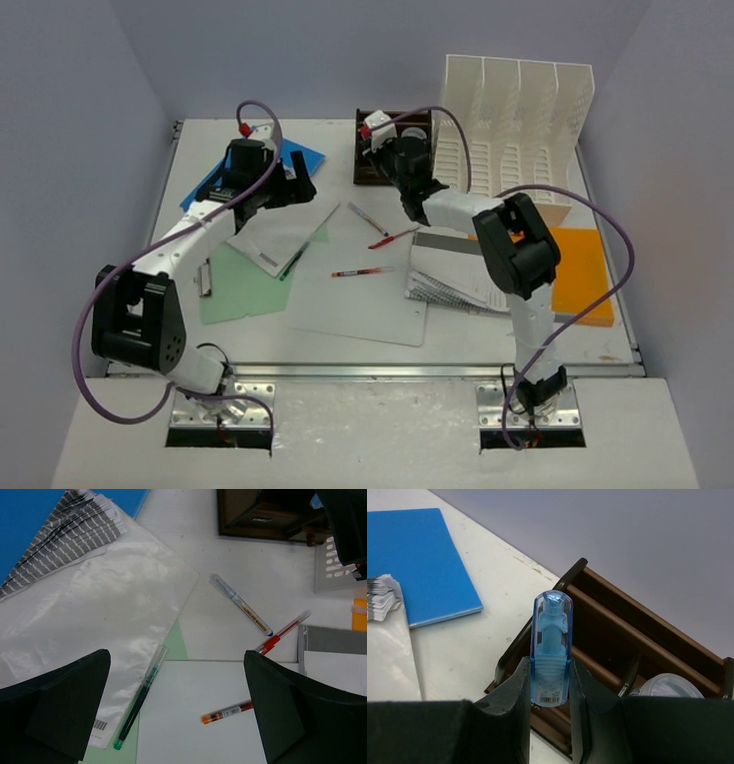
camera-to-orange-capped pen at (226, 710) distance: 32.8cm
Euclidean distance to the plastic sleeve at (98, 615) from fingertips: 14.3cm
end effector lateral offset to the green pen at (140, 698): Left by 5.1cm
